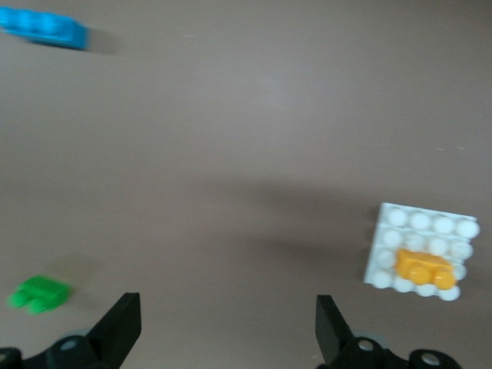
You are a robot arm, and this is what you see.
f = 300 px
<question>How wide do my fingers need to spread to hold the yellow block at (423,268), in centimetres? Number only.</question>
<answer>4.3</answer>
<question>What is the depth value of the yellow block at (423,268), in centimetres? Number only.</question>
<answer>39.8</answer>
